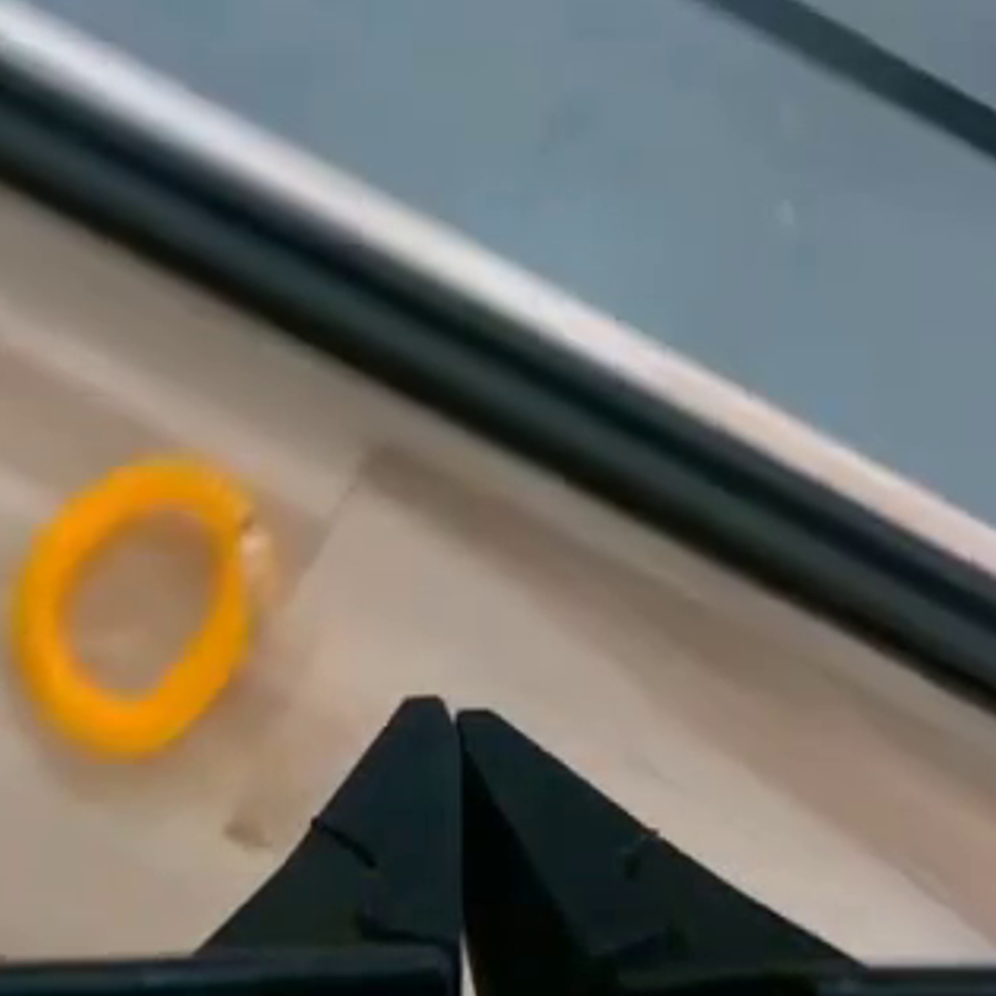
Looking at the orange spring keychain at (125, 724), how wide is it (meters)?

Looks like 0.068 meters.

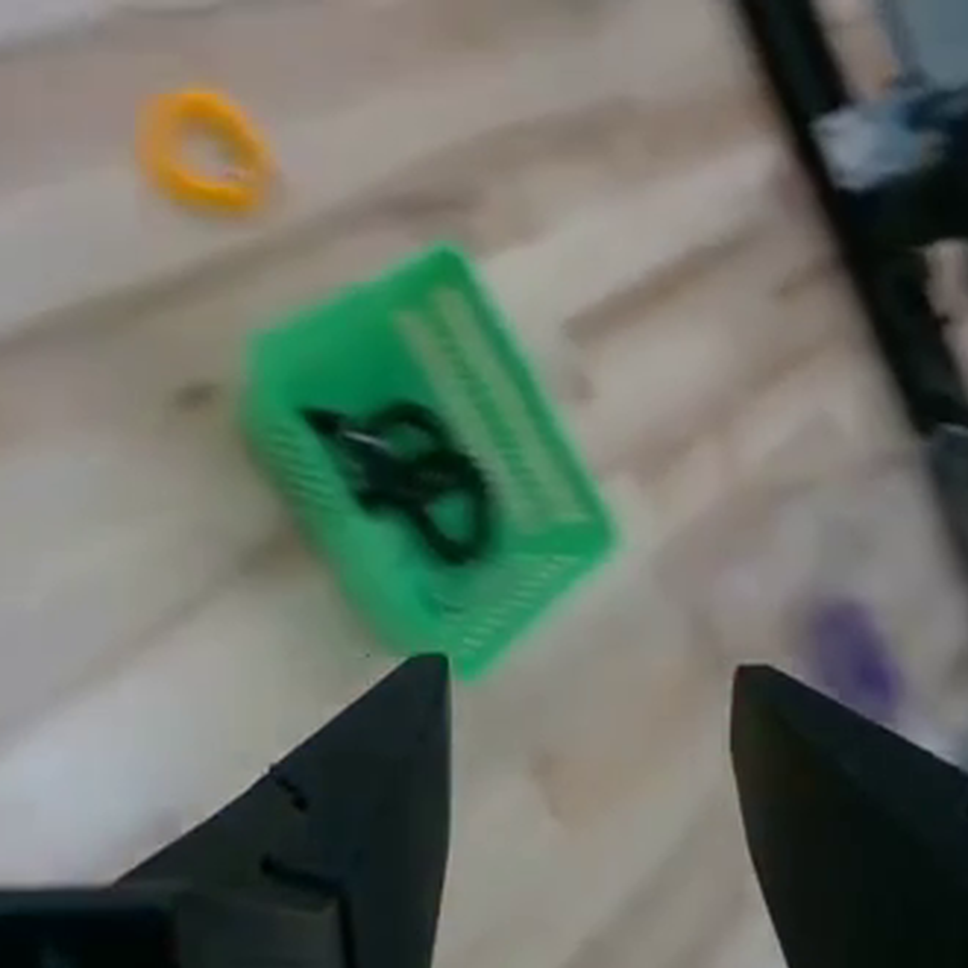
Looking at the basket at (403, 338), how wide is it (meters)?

Looks like 0.119 meters.

